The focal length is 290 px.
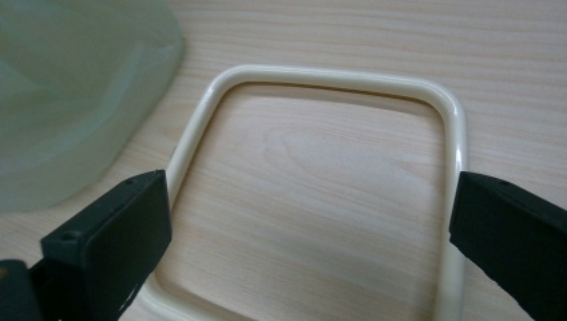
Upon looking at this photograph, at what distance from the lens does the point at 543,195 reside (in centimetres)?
14.1

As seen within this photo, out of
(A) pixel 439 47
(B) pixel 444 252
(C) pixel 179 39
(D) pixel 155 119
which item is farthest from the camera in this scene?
(C) pixel 179 39

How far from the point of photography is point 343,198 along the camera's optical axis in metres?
0.16

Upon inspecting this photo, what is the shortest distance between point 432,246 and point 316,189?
0.213 feet

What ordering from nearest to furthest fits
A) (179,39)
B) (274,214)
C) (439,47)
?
1. (274,214)
2. (439,47)
3. (179,39)

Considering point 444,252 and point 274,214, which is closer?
point 444,252

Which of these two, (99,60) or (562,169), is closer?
(562,169)

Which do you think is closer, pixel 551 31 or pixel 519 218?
pixel 519 218

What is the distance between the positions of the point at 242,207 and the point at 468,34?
0.18 metres

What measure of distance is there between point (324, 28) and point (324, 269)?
17.0 cm

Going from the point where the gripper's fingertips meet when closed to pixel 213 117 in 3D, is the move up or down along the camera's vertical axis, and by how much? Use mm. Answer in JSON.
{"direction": "up", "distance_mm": 37}

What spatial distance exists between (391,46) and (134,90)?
196 mm

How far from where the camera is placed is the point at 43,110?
0.577 feet

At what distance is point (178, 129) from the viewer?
20.4 centimetres

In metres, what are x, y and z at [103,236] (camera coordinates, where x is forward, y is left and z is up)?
(0.060, 0.037, -0.016)

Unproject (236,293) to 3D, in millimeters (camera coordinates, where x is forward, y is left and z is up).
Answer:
(151, 24, -69)

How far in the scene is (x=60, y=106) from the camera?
0.18 meters

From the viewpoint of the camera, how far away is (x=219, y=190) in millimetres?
178

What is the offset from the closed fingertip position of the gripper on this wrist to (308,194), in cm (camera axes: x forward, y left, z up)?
(5.3, -0.6, -1.3)

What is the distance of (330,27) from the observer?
217mm

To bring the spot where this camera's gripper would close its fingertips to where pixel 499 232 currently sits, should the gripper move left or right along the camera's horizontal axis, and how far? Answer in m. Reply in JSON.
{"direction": "right", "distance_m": 0.047}

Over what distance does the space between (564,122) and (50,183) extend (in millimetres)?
322

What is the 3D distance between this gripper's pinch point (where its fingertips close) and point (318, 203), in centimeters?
5.4

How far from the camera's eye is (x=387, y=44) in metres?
0.20

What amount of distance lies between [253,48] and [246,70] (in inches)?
1.09

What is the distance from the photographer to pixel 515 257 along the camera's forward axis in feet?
0.23

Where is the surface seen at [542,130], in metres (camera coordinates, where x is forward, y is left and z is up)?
(0.155, -0.139, 0.016)
